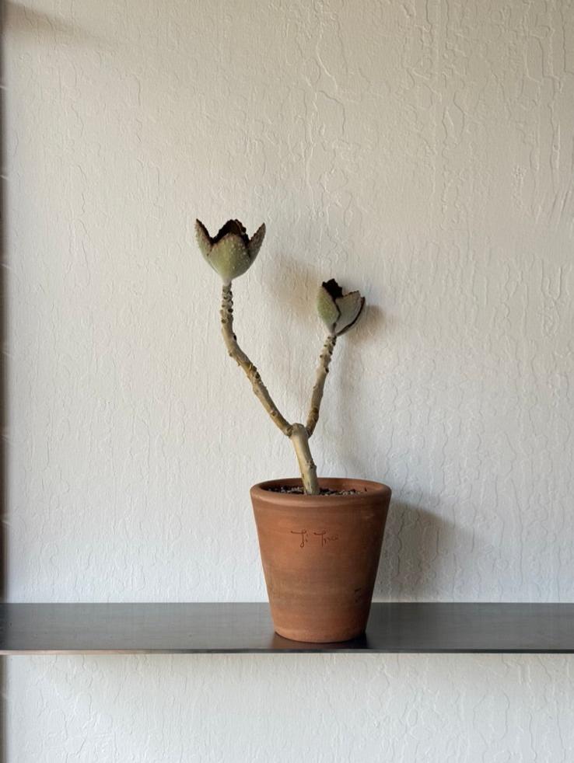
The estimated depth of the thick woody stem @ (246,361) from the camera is 114 cm.
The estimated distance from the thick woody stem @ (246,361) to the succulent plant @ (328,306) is 10 cm.
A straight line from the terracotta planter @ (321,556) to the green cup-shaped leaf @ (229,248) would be 31 cm long.
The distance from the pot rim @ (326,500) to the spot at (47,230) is 42 cm.
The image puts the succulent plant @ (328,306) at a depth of 115 cm.
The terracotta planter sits 107 cm from the camera.
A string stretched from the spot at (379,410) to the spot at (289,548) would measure 20 cm.
